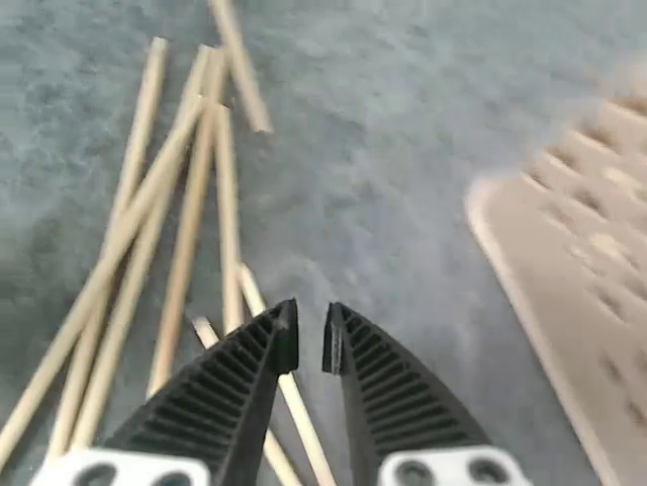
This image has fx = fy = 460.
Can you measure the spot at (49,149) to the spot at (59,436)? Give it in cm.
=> 12.7cm.
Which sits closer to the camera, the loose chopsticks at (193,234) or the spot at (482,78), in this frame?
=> The loose chopsticks at (193,234).
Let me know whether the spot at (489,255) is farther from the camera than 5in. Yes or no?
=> Yes.
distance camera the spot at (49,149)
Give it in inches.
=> 8.5in.
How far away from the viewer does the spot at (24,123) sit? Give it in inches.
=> 8.6in.
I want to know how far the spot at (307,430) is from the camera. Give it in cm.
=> 18.6cm.
